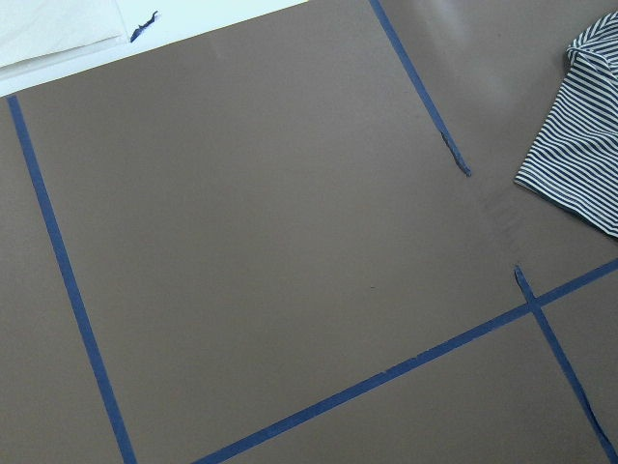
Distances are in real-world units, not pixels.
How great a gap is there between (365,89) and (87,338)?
37.1cm

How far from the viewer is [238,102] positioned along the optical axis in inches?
18.47

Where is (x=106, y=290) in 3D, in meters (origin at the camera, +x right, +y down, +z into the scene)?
(-0.187, 0.051, 0.414)

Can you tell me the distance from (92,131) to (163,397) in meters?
0.266

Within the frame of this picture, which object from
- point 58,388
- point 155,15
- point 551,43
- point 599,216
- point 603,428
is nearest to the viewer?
point 58,388

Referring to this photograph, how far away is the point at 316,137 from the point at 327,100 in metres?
0.046

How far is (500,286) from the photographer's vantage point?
1.472 ft

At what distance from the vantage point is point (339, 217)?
0.450 metres

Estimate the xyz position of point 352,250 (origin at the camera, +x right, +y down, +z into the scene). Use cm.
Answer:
(4.3, 1.6, 44.4)

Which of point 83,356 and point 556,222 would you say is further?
point 556,222

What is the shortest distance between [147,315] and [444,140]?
348 mm

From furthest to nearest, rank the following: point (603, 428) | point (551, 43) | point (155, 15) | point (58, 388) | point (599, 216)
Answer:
point (155, 15)
point (551, 43)
point (599, 216)
point (603, 428)
point (58, 388)

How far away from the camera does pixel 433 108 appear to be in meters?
0.488

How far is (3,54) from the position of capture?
563 mm

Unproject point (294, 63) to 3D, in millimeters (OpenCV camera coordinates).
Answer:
(-16, -185, 486)

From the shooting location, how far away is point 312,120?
1.550ft

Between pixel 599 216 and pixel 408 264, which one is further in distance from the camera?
pixel 599 216

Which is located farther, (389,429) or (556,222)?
(556,222)

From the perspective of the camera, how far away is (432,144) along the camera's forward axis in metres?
0.478

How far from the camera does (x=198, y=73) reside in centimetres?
47.3

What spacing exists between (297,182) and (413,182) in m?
0.121

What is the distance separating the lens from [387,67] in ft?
1.626

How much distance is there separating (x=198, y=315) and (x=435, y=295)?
22.9cm
